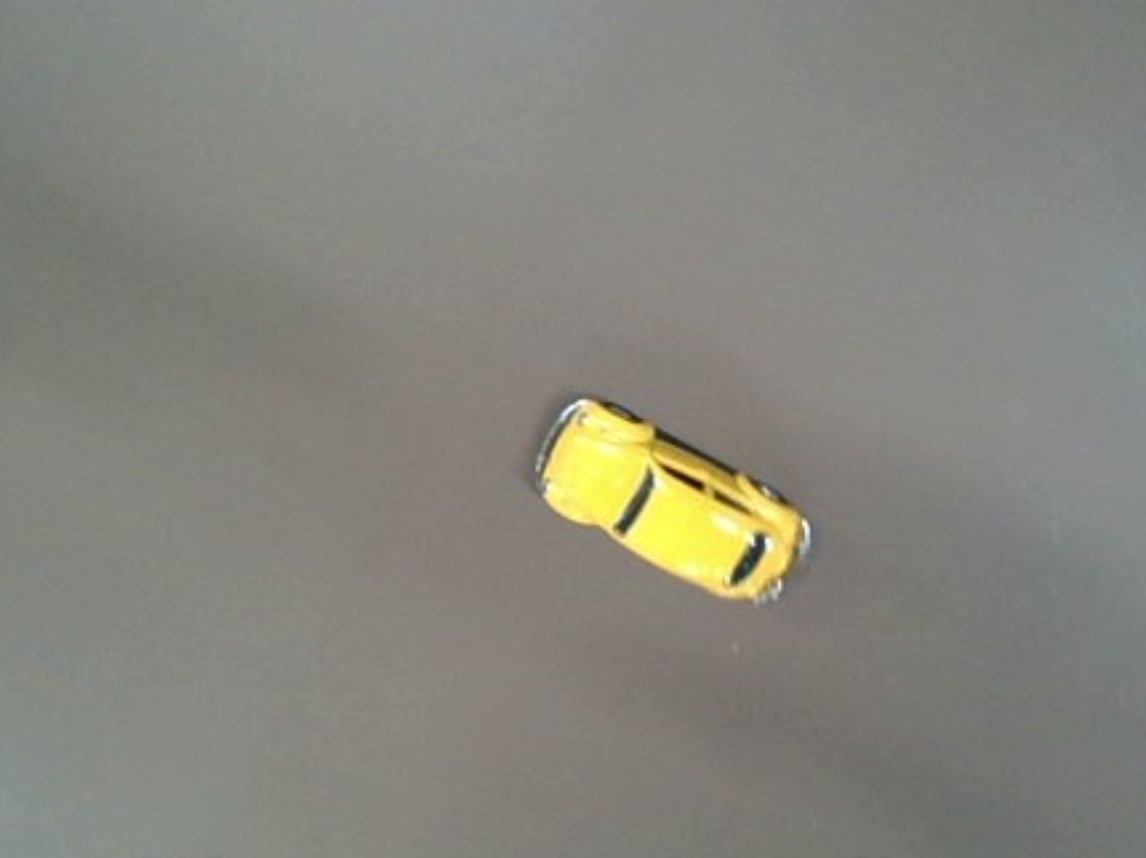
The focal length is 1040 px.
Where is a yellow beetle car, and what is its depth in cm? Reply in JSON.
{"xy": [715, 526], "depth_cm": 39.0}
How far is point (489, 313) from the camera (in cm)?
40.1
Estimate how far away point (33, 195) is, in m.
0.396
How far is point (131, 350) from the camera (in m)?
0.414
